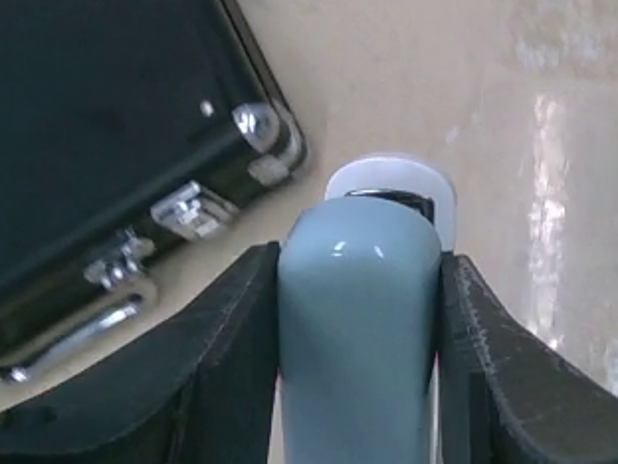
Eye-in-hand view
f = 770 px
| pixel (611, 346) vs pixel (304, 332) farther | Pixel (611, 346). |
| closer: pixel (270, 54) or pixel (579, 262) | Pixel (579, 262). |
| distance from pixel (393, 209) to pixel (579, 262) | 22.9 cm. |
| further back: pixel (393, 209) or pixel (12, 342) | Pixel (12, 342). |
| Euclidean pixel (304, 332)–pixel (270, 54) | 32.0 cm. |
